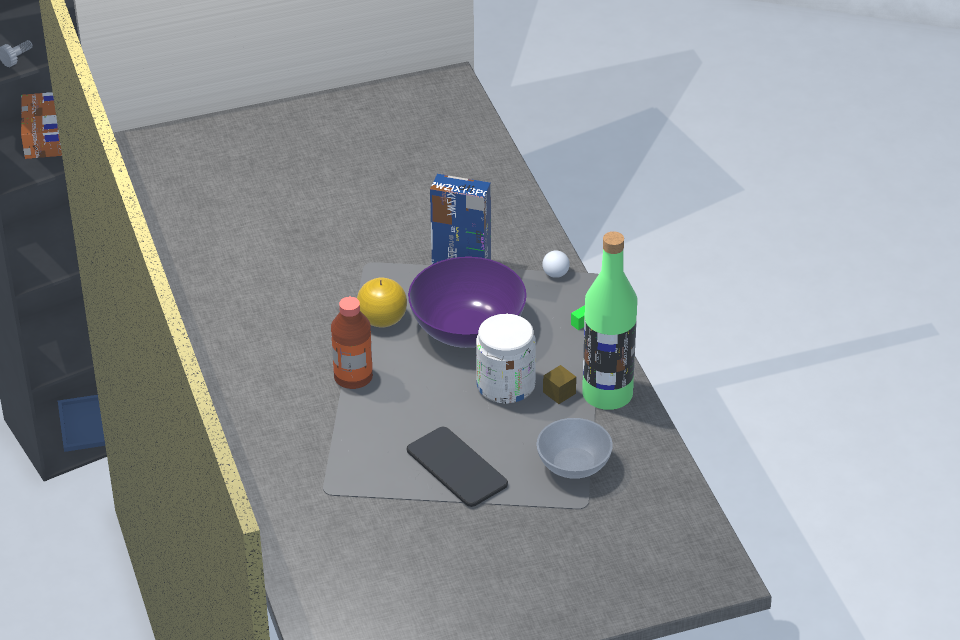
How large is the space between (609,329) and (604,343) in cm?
2.9

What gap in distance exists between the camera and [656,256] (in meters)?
5.371

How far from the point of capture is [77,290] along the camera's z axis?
4.900 m

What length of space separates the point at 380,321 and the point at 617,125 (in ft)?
6.688

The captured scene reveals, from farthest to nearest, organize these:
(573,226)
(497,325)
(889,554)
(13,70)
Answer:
1. (573,226)
2. (889,554)
3. (13,70)
4. (497,325)

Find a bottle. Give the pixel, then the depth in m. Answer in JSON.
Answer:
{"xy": [351, 345], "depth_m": 3.667}

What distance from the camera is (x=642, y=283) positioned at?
530.4 centimetres

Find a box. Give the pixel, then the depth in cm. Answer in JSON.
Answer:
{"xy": [460, 218], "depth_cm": 381.4}

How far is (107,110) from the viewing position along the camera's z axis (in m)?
4.174

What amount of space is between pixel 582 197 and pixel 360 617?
227.8 cm

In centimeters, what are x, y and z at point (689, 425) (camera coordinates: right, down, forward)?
(42.2, 21.2, 497.7)

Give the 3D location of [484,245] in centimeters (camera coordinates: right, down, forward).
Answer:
(0.7, -11.6, 383.9)

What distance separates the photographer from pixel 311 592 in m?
3.421

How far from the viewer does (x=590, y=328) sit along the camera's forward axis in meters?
3.600

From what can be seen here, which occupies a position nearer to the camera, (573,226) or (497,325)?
(497,325)

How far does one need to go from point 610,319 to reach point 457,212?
366 mm

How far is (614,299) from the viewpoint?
355.7 centimetres

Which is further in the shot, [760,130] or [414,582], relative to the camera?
[760,130]

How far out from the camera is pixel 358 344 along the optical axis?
3.669 meters
